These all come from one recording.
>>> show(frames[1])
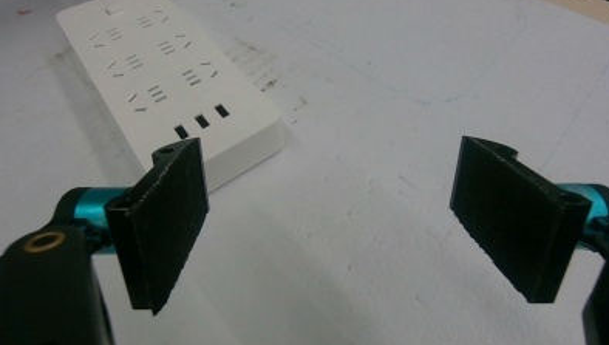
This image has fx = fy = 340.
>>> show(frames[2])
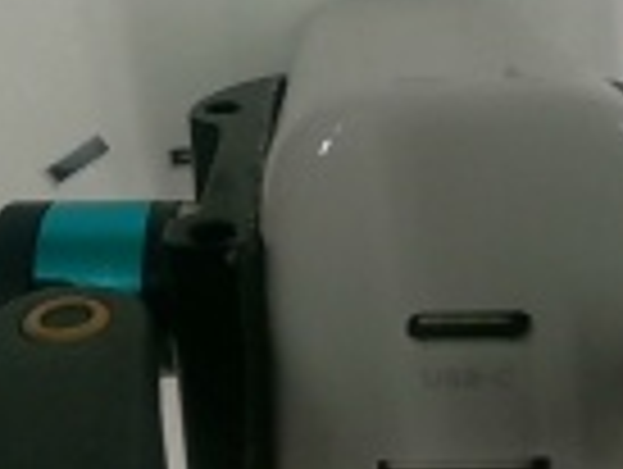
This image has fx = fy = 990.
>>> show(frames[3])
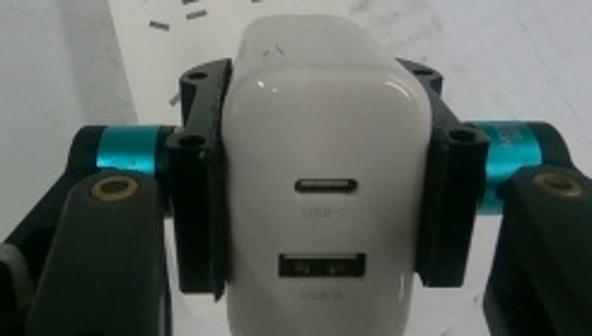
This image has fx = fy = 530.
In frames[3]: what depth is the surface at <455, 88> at Roughly 22.8 cm.
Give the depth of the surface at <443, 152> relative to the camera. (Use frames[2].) Roughly 7.6 cm.
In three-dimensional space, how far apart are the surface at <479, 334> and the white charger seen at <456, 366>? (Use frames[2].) Roughly 0.3 cm.
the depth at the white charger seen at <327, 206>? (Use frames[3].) Roughly 8.7 cm.
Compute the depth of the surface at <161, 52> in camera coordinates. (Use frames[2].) Roughly 11.1 cm.
